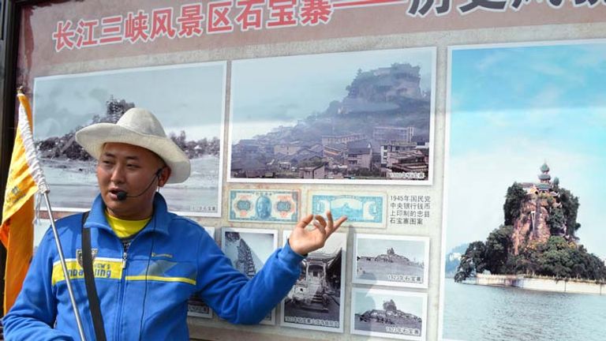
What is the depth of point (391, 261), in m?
2.12
